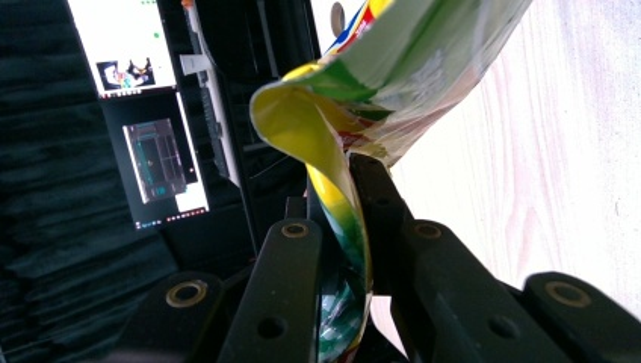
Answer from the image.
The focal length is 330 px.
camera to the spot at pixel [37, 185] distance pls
200 centimeters from the camera.

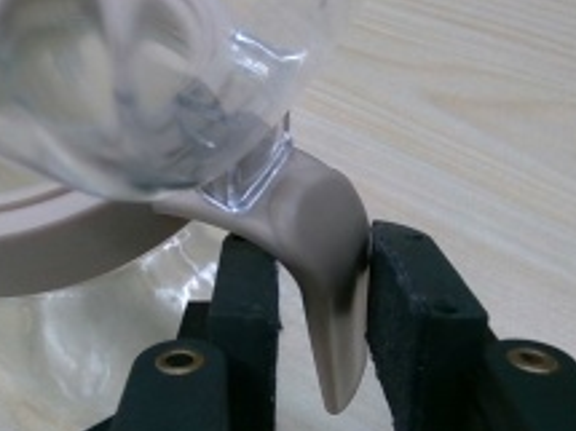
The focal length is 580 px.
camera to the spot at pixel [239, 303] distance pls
8 centimeters from the camera.

